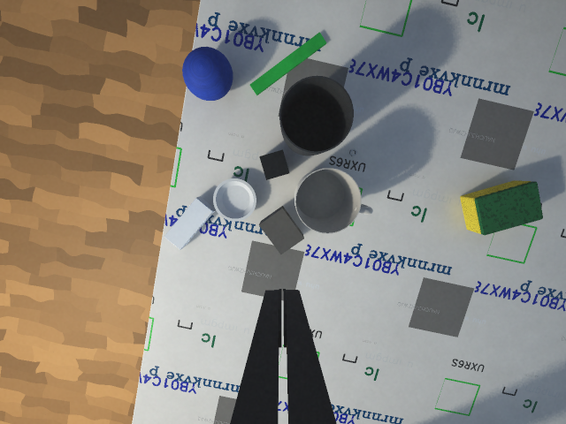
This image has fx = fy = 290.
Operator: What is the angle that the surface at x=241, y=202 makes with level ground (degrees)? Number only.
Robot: 0
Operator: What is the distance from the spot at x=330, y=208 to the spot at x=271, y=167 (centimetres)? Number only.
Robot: 11
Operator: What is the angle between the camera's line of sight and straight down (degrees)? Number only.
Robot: 9
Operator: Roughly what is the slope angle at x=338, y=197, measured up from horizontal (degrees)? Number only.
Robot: 1
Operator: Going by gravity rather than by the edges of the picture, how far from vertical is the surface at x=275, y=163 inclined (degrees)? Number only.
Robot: 90
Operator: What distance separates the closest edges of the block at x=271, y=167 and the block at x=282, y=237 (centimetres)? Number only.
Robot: 5
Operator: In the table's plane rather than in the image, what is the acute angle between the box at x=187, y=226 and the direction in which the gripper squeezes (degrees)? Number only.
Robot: 48
